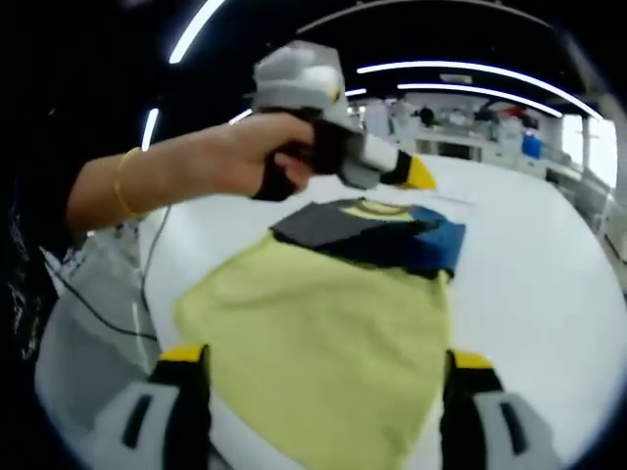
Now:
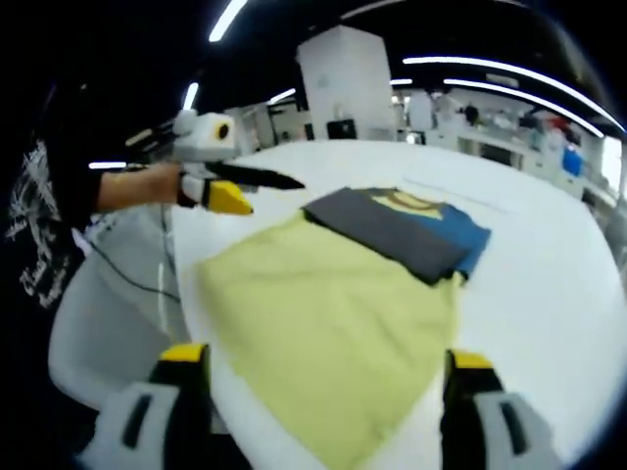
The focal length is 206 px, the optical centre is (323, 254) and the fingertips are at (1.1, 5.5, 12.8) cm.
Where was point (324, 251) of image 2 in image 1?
[300, 269]
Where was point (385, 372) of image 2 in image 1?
[389, 384]
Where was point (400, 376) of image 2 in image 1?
[405, 384]
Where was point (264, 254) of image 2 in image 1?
[239, 278]
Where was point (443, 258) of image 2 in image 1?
[423, 258]
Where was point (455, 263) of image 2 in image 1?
[437, 262]
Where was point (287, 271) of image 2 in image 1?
[265, 295]
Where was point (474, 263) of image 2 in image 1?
[456, 260]
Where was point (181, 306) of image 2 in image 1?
[159, 344]
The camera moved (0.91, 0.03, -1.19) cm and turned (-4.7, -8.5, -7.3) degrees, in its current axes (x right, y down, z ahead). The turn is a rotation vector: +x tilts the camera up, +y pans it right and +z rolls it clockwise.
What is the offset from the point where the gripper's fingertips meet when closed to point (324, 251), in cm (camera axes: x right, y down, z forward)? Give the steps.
In image 1: (300, 269)
Lens distortion: small
Corrected for the turn = (300, 269) rotated by (4.7, 8.5, 7.3) degrees = (330, 251)
Shift in x = 330 − 324 = 6 px, too small to triangulate
Estimated depth ≈ 30.5 cm
Right of the camera = (x − centre x) × depth / focal length = (324 − 323) × 30.5 / 206 = 0.1 cm
Down from the camera = (y − centre y) × depth / focal length = (251 − 254) × 30.5 / 206 = -0.4 cm
Offset = (right, down, depth) − fingertips = (0.1, -0.4, 30.5) − (1.1, 5.5, 12.8) = (-1.0, -5.9, 17.7) cm
Between the fingers? no
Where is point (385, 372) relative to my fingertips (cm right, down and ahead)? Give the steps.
In image 1: (389, 384)
Lens distortion: large, but it mostly cancels out here
Corrected for the turn = (389, 384) rotated by (4.7, 8.5, 7.3) degrees = (404, 377)
Shift in x = 404 − 385 = 19 px
Pixels from centre = 404 − 323 = 81 px
Depth = (focal length × move right − pixels from centre × move ahead) / shift = (206 × 0.91 − 81 × (-1.19)) / 19 = (187.46 − (-96.39)) / 19 = 283.85 / 19 = 14.9 cm
Right of the camera ≈ 5.3 cm
Down from the camera ≈ 10.0 cm
Offset = (right, down, depth) − fingertips = (5.3, 10.0, 14.9) − (1.1, 5.5, 12.8) = (4.2, 4.5, 2.1) cm
Between the fingers? no
